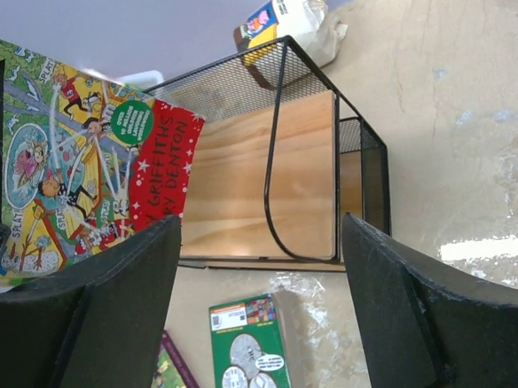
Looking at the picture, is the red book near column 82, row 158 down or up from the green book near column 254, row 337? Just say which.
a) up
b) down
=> a) up
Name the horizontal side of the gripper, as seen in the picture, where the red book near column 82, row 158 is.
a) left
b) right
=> a) left
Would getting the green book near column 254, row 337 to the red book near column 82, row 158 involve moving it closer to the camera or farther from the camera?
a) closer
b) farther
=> a) closer
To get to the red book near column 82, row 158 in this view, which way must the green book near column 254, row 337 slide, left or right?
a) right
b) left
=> b) left
